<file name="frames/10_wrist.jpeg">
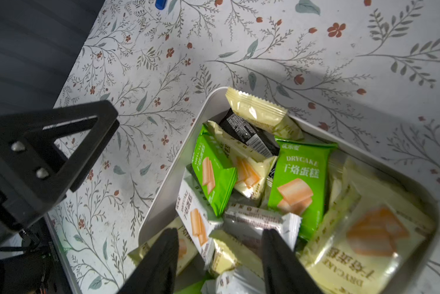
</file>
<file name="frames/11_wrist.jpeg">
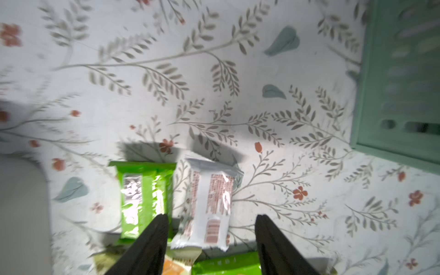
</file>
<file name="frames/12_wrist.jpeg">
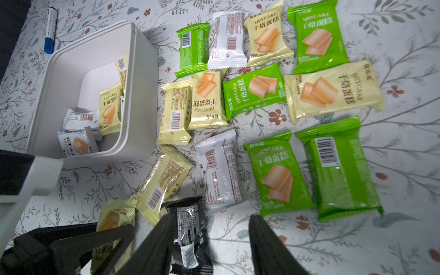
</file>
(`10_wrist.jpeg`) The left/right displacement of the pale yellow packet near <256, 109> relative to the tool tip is 0.026 m to the right.
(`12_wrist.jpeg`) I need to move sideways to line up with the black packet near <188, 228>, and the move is 0.027 m to the left.
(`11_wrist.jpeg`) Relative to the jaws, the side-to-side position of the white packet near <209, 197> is 0.005 m to the left.
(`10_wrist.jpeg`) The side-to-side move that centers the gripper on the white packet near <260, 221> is 0.032 m to the right.
